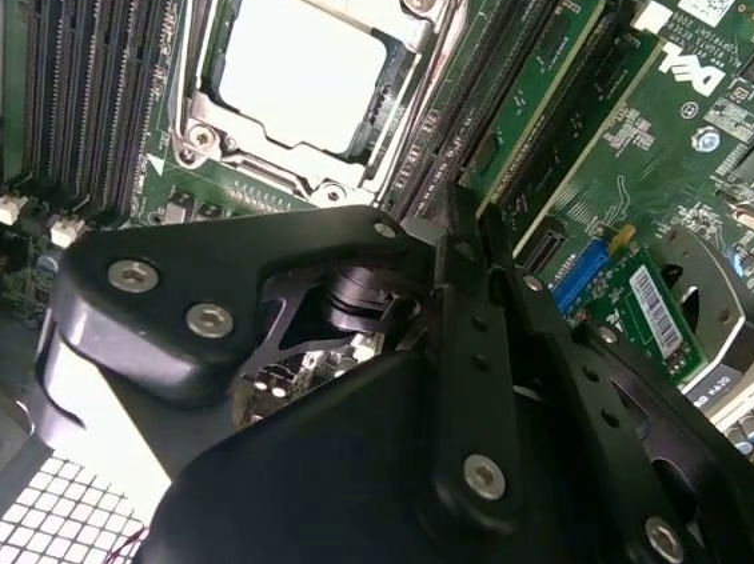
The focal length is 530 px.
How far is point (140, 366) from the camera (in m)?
0.068
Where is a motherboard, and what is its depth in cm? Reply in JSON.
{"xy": [615, 76], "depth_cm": 13.7}
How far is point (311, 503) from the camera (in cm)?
6.0
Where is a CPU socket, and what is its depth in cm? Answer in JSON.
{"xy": [318, 43], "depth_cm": 15.2}
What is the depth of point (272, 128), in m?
0.168
